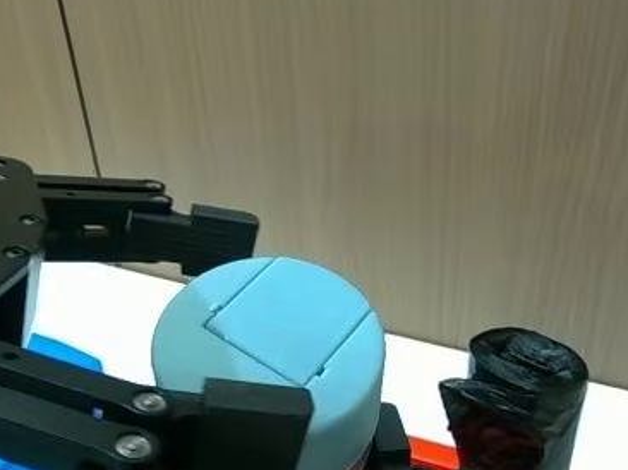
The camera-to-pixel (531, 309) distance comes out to 506 millimetres.
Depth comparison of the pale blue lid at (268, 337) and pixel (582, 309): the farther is pixel (582, 309).
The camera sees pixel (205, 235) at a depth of 178 millimetres.
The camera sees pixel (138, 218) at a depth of 175 millimetres.
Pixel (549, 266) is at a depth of 482 millimetres.
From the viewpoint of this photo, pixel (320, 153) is 514 millimetres away.
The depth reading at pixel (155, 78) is 545 millimetres.
